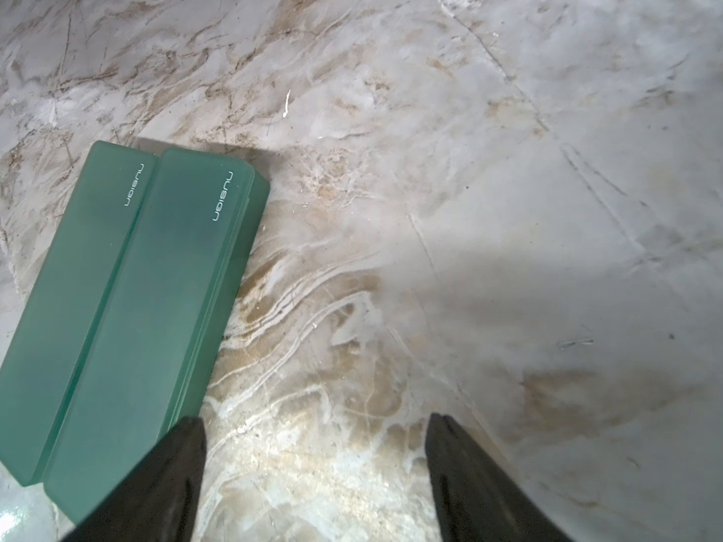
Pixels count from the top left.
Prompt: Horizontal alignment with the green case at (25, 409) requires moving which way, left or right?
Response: left

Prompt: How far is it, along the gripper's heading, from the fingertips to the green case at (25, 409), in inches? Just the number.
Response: 3

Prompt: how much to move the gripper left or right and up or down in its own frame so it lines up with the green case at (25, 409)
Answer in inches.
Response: 7 to the left, 3 down

